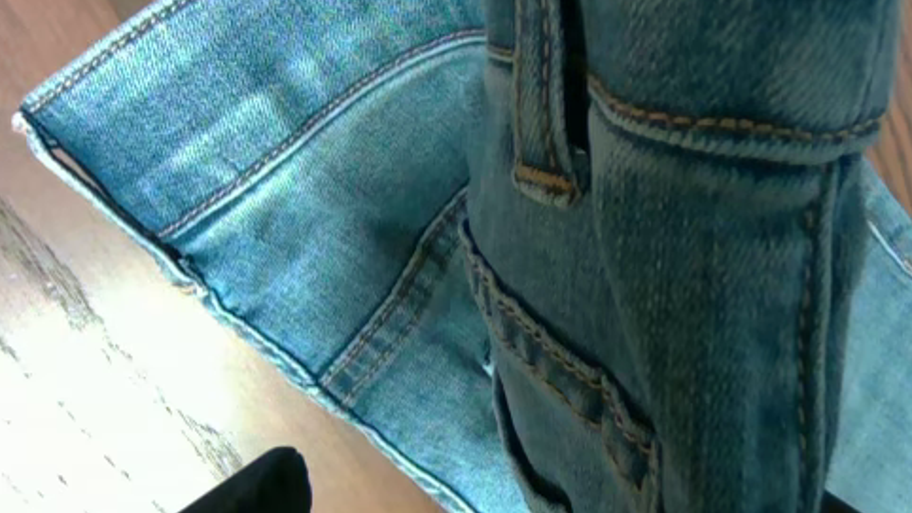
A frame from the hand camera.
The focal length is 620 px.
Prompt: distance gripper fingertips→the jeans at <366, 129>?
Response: 11.9 cm

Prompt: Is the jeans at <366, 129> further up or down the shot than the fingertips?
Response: up

